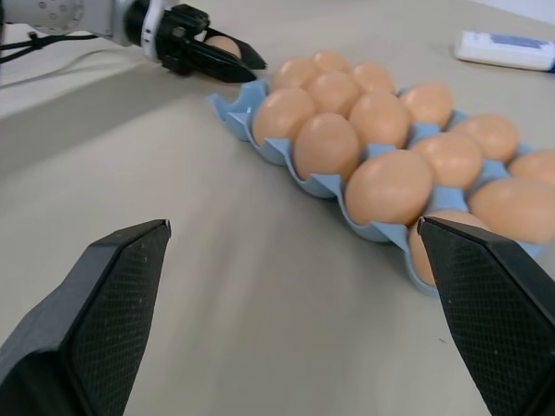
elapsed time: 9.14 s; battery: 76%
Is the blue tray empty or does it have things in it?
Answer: The blue tray is filled with brown eggs.
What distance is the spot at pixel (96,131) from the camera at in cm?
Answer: approx. 30.8 centimetres
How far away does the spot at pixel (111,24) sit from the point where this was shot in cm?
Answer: approx. 36.2 centimetres
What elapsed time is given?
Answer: 9.14 s
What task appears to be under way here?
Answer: Moving eggs with a robot gripper
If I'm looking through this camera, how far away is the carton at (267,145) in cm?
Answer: approx. 25.0 centimetres
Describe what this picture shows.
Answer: A robot gripper's fingers frame a pale tabletop with a blue tray of brown eggs, while another black gripper holds an egg near the top of the view.
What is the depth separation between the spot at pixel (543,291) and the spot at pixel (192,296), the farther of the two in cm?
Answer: approx. 12.9 centimetres
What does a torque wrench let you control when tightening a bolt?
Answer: It lets you control how much twisting force is applied to the bolt.
